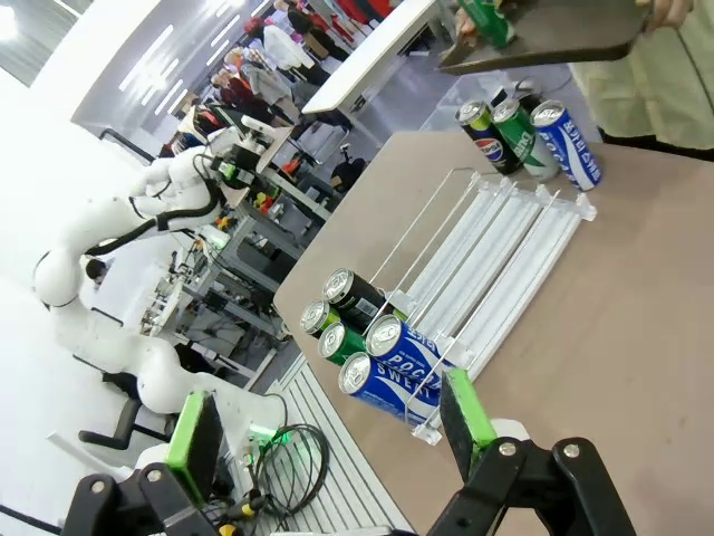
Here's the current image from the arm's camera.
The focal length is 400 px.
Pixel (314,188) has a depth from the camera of 3.27 m.
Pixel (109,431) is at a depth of 2.80 m.
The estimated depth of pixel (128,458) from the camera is 2.74 m.
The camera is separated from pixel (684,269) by 0.34 m.
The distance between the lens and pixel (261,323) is 2.88 m.
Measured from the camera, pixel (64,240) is 0.68 m away.
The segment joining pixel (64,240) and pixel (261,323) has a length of 2.24 m.
